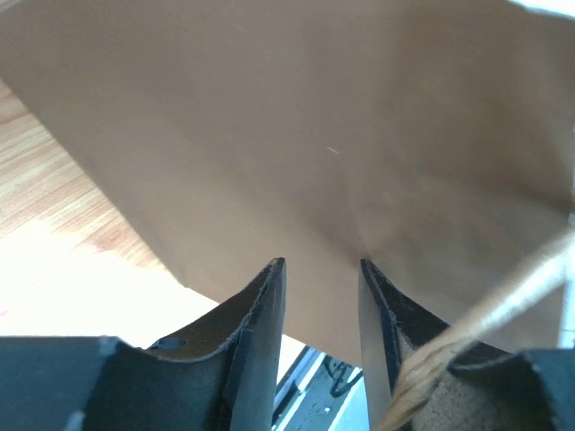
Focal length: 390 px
camera to the spot at pixel (237, 78) distance pls
Measure in mm.
Answer: Roughly 120 mm.
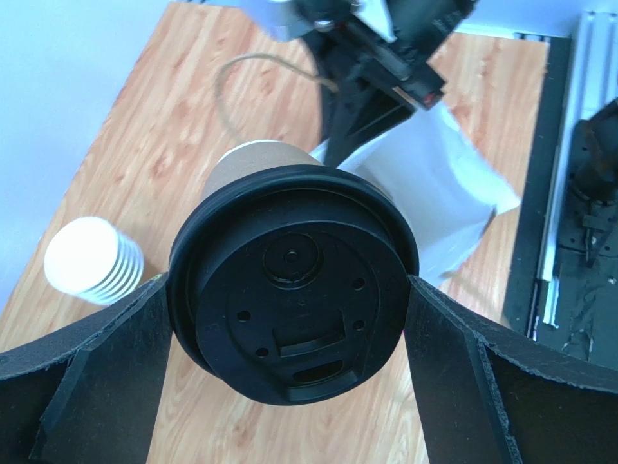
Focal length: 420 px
camera to the spot at pixel (137, 118) distance pls
Measure in mm.
Answer: Roughly 736 mm.
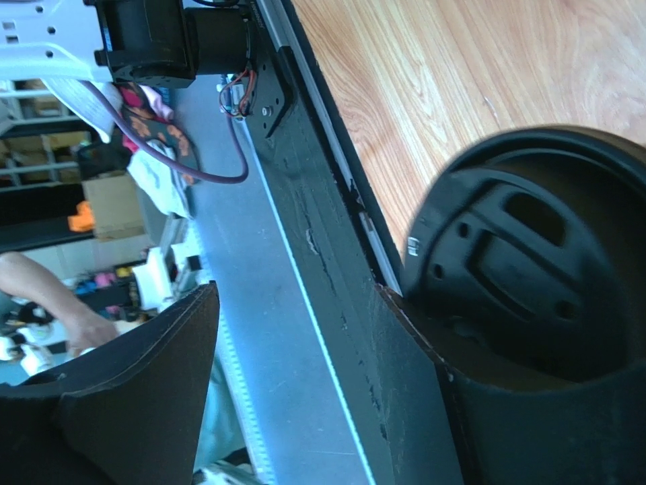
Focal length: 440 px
camera to the spot at pixel (430, 174) distance pls
Measure in mm.
Answer: Roughly 283 mm.
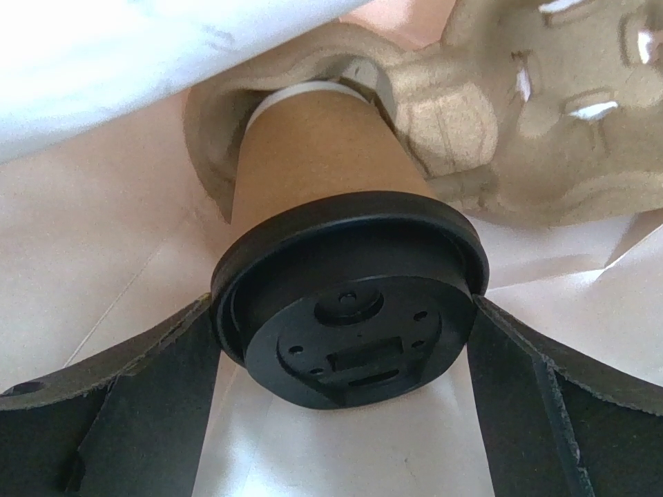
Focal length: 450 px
camera to the spot at pixel (374, 283) distance pls
Measure in mm.
Answer: Roughly 116 mm.
